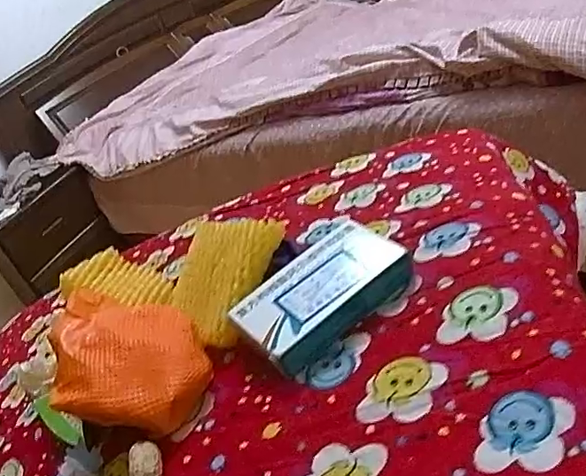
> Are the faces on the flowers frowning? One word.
Smiling.
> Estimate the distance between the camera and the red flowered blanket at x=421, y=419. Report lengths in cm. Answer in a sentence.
The depth of the red flowered blanket at x=421, y=419 is 20.1 centimetres.
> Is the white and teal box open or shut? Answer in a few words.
It looks shut.
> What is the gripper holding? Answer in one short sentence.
No gripper is visible, and nothing is seen being held.
